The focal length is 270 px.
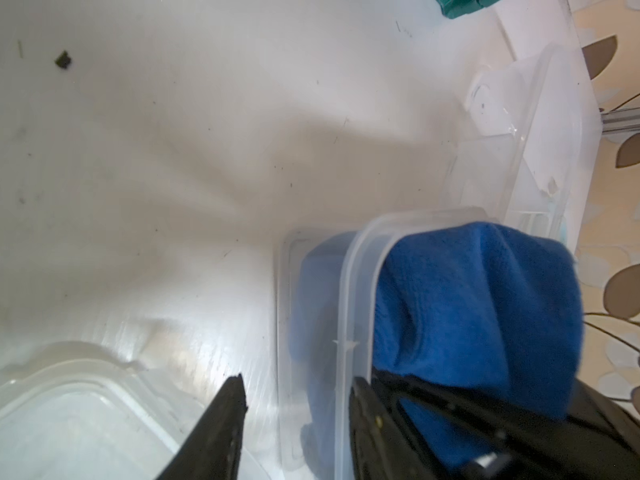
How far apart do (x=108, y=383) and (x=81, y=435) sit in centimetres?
2.1

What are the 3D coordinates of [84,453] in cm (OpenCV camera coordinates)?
(-9.8, 8.3, 10.3)

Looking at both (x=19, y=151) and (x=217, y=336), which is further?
(x=217, y=336)

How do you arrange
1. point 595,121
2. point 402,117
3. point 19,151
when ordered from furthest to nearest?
point 595,121, point 402,117, point 19,151

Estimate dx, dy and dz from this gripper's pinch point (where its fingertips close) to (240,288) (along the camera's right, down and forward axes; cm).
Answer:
(-3.4, -2.7, 4.3)

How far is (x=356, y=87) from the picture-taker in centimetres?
17.0

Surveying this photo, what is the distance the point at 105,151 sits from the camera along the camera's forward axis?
0.312ft

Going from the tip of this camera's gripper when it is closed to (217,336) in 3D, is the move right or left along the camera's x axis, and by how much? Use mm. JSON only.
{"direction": "left", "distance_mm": 45}

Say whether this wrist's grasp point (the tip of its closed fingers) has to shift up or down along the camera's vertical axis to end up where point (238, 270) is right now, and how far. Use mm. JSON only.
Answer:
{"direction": "up", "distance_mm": 36}

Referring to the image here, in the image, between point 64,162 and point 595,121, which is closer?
point 64,162

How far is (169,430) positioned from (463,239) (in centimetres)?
16.2

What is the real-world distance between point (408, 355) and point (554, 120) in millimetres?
464

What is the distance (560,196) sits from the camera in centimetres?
47.4

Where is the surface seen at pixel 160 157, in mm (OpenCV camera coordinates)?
(-67, -33, 107)

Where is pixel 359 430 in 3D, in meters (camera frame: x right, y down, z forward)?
(0.011, 0.053, 0.081)

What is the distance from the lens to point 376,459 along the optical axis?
0.07 m

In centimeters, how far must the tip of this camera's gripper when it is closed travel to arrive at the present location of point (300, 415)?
10.0

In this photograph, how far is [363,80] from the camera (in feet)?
0.56

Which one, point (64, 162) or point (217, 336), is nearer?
point (64, 162)

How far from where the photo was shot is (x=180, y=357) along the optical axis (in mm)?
123

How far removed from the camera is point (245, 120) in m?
0.13

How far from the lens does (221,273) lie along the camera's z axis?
0.427 feet

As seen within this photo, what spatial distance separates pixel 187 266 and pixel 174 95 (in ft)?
0.23

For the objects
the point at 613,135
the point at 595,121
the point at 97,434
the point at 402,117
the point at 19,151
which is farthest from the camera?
the point at 613,135

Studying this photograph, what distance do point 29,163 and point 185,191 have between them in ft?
0.17

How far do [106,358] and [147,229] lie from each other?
53 mm

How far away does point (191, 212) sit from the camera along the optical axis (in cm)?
11.8
